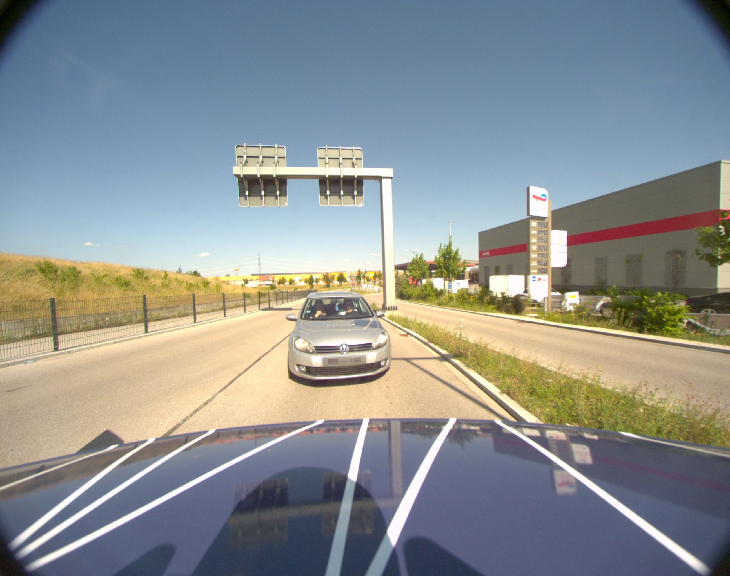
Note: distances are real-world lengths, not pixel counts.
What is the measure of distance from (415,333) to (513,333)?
11.5 feet

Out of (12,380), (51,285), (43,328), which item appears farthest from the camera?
(51,285)

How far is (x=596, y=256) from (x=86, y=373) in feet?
109

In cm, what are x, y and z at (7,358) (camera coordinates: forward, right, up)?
(684, -957, -181)

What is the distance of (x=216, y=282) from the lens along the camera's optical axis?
38.8 meters

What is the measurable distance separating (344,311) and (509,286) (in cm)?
1842

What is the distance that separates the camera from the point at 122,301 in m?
18.2

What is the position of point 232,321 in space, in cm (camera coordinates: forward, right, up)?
(1348, -704, -161)

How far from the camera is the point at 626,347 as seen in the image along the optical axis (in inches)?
261

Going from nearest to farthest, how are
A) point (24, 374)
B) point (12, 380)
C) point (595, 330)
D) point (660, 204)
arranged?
point (12, 380) < point (24, 374) < point (595, 330) < point (660, 204)

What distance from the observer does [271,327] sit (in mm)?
11065

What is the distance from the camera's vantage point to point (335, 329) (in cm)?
467

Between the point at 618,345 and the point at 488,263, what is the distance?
34.5 metres

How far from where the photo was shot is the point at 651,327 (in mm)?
8273

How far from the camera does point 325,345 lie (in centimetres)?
396

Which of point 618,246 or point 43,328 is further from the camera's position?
point 618,246

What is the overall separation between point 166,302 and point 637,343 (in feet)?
94.3

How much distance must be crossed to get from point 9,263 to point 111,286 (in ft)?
20.8

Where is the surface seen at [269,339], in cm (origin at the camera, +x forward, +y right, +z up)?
(842, -317, -161)

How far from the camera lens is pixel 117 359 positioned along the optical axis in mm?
6395

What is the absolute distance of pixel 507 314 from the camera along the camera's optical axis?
13.8m

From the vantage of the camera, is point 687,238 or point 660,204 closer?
point 687,238

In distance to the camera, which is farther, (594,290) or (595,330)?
(594,290)
